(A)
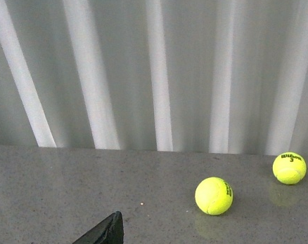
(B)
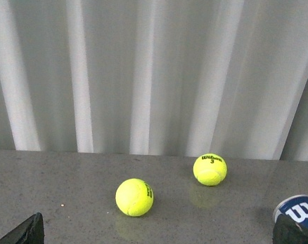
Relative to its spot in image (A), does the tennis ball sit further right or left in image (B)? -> Left
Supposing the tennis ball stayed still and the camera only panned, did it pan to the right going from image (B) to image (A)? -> No
